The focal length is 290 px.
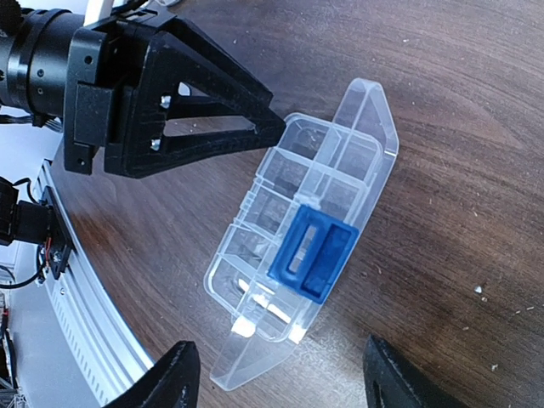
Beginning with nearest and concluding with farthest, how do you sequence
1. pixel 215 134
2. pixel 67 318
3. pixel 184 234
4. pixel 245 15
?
pixel 215 134
pixel 184 234
pixel 245 15
pixel 67 318

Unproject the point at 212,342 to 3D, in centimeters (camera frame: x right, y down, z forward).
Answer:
(-4.5, 9.9, 18.4)

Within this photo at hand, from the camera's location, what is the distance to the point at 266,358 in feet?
0.525

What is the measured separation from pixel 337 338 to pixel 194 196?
149 mm

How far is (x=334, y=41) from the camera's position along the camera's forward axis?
19.6 cm

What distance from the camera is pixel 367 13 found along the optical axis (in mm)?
188

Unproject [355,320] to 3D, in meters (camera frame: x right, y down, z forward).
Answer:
(0.044, 0.065, 0.145)

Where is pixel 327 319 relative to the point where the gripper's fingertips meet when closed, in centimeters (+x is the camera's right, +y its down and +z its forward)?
(2.8, 1.2, 6.1)

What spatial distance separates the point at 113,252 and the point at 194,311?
130 mm

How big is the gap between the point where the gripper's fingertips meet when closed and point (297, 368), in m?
0.077

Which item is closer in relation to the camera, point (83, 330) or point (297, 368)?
point (297, 368)

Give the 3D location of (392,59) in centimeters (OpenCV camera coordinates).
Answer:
(7.9, -9.7, 17.0)

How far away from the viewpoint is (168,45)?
9.1cm

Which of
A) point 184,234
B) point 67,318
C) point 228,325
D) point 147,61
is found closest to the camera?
point 147,61

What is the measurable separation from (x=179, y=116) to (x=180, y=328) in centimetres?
15.5

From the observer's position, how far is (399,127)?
159 millimetres

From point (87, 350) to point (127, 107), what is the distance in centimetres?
30.9

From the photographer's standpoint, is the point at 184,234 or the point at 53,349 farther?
the point at 53,349

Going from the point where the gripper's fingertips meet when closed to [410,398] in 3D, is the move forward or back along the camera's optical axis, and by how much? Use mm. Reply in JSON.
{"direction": "back", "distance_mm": 37}

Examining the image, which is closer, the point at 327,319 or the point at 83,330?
the point at 327,319

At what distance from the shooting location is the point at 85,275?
286 millimetres

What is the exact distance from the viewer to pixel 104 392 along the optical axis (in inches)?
9.04

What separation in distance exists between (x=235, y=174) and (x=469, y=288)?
0.169 meters

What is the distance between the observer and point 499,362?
102 mm

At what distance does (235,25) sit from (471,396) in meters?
0.355

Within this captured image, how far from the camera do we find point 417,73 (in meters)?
0.159

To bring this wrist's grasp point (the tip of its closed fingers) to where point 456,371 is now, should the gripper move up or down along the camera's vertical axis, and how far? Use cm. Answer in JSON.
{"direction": "down", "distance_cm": 3.4}
